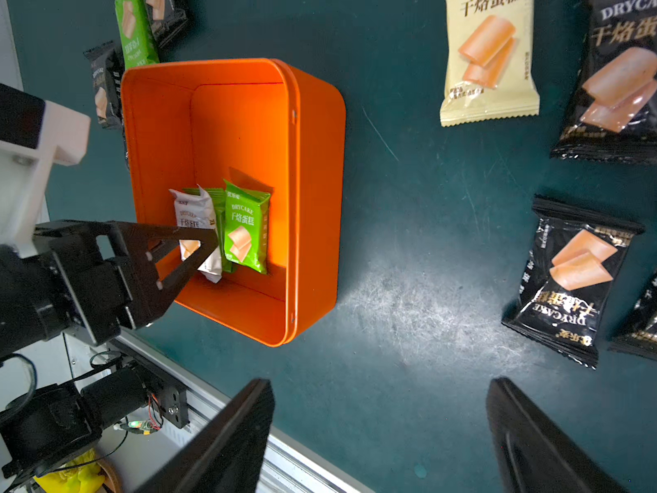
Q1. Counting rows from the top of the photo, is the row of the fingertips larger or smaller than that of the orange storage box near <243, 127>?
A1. larger

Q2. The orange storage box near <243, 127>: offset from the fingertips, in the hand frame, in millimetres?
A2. left 126 / up 62 / forward 216

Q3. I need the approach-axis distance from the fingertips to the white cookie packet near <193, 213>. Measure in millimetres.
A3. 181

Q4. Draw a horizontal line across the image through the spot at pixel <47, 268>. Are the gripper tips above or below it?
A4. below

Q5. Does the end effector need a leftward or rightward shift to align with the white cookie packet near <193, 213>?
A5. left

